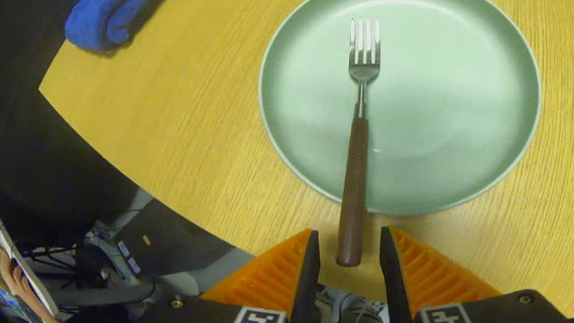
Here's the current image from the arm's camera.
The range from the camera to the green plate near (463, 77) is 7 inches.
The distance between the lens and pixel (512, 266) is 6 inches.
Of pixel (102, 33) and pixel (503, 186), the more remote from the camera is pixel (102, 33).
Of pixel (470, 57) and pixel (238, 95), the lower depth value goes to pixel (470, 57).
The range from the camera to pixel (203, 246) is 34 inches.
The distance from the camera to pixel (327, 92) is 9 inches.
The segment joining pixel (102, 33) and the green plate near (463, 77) has a length of 16 inches.
